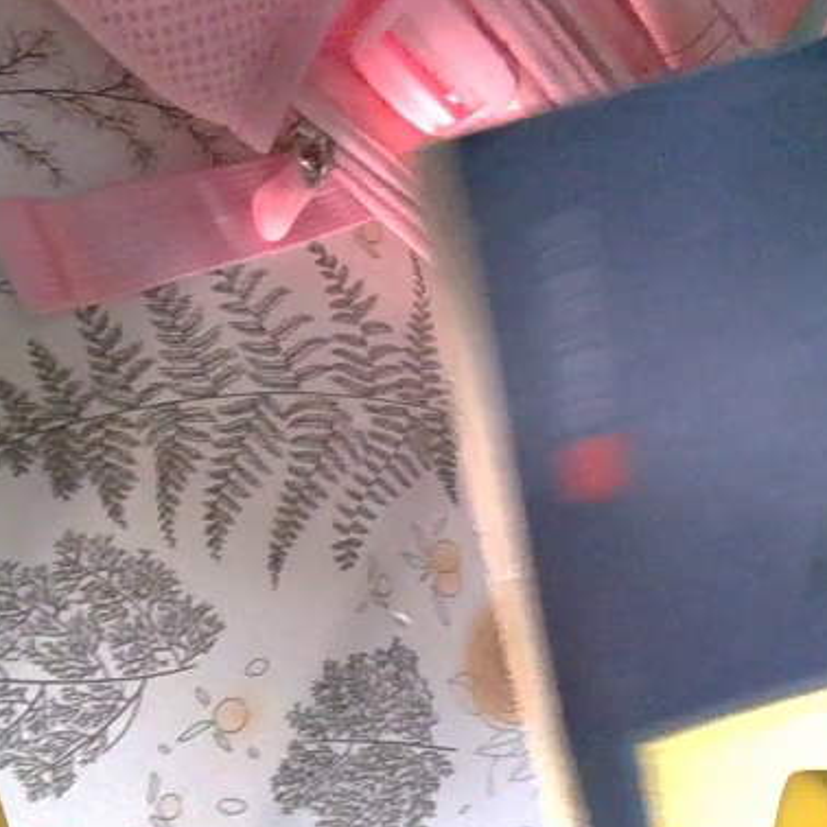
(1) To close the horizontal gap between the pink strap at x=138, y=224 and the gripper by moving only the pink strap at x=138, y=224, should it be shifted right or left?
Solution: right
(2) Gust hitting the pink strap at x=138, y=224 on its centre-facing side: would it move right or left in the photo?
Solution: left
